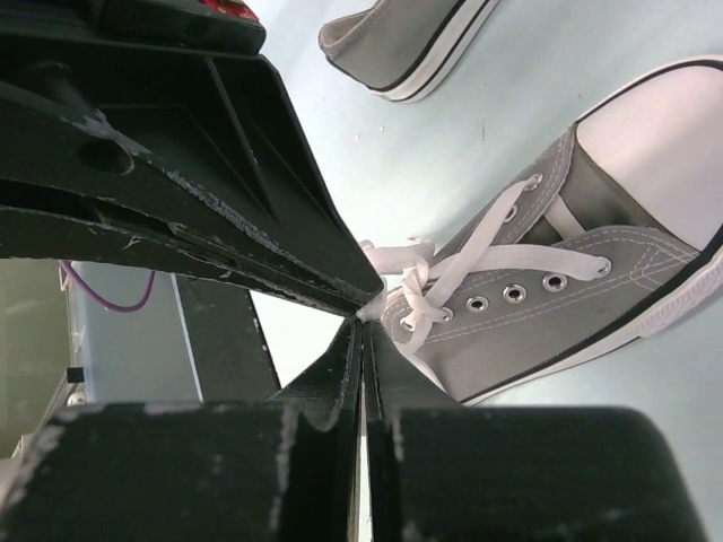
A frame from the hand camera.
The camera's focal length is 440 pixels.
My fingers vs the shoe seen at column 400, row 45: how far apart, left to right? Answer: right: 0.021 metres
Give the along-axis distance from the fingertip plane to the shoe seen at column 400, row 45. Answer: 0.186 metres
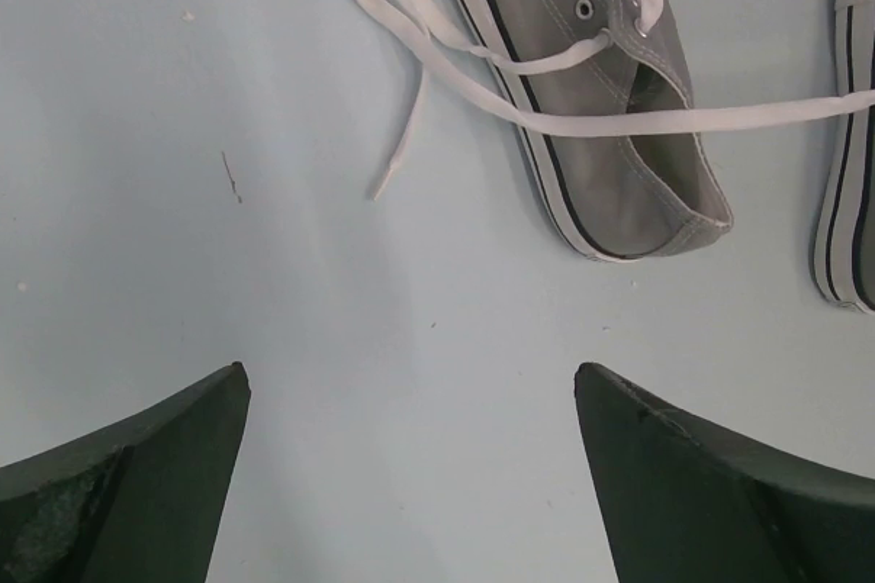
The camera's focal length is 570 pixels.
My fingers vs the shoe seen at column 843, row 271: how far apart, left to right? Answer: right: 0.253 metres
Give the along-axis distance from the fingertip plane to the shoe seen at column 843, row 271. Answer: 0.143 metres
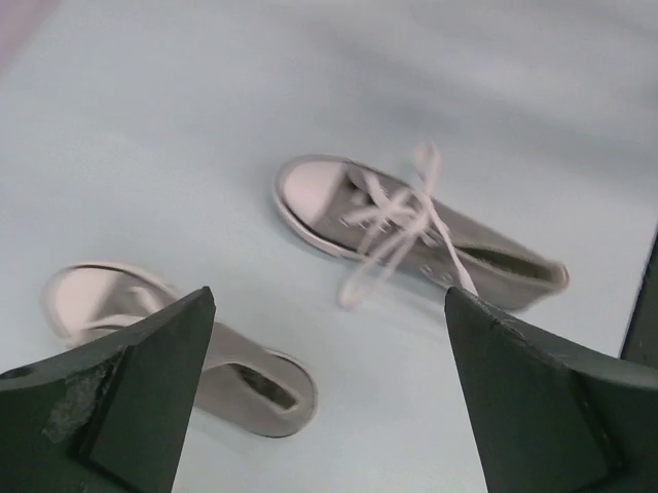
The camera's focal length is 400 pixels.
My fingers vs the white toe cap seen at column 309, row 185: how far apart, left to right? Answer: left: 0.018 metres
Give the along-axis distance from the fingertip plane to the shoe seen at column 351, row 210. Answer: 0.167 metres
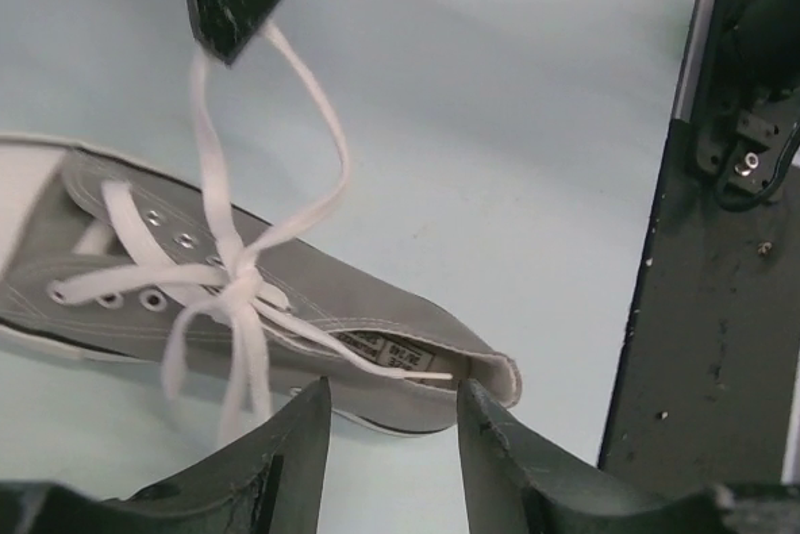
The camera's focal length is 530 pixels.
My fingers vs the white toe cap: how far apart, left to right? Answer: left: 0.148 metres
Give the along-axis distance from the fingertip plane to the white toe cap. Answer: 0.091 metres
